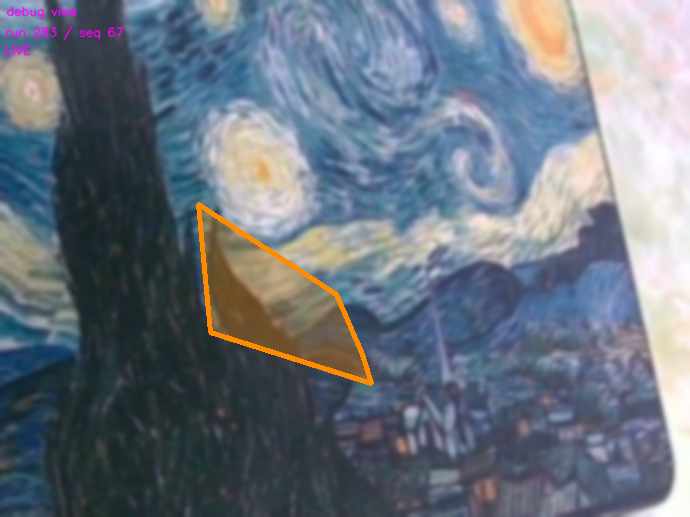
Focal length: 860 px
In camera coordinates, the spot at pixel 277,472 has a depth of 171mm.
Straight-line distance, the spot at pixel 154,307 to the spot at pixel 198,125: 42mm.
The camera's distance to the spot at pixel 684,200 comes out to 554mm.
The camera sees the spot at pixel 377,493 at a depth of 189mm.
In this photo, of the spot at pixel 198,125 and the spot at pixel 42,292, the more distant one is the spot at pixel 198,125.
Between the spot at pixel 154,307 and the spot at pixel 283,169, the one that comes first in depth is the spot at pixel 154,307.
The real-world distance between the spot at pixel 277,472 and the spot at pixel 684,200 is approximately 447mm.
